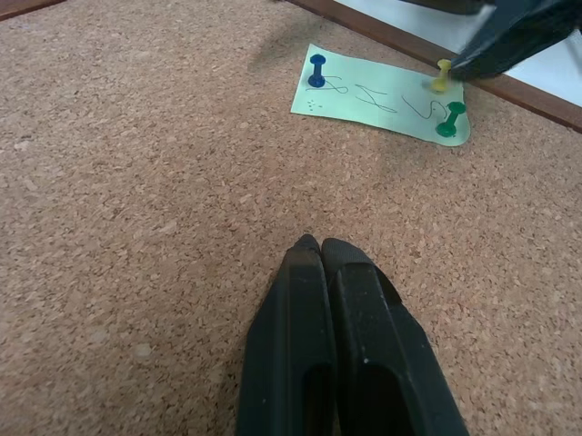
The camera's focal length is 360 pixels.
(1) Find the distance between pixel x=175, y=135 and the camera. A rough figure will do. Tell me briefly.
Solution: The depth of pixel x=175, y=135 is 13 cm.
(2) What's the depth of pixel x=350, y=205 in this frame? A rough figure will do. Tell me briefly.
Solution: Pixel x=350, y=205 lies at roughly 12 cm from the camera.
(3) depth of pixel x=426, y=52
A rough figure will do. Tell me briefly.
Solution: Pixel x=426, y=52 appears at a camera distance of 19 cm.
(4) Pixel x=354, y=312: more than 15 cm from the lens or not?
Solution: No.
